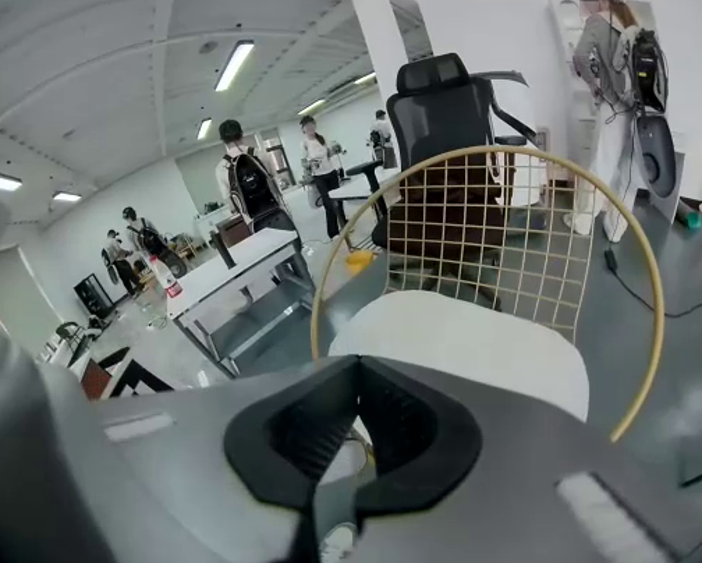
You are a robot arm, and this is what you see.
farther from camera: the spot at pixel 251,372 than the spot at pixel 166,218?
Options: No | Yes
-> No
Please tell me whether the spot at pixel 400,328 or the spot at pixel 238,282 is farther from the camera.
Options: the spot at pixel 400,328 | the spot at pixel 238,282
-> the spot at pixel 238,282
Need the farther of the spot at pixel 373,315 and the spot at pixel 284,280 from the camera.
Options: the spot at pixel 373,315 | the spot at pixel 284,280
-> the spot at pixel 284,280
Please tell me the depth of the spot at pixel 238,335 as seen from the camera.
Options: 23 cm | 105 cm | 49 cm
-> 105 cm
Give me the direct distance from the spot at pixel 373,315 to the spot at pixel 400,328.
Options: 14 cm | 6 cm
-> 6 cm
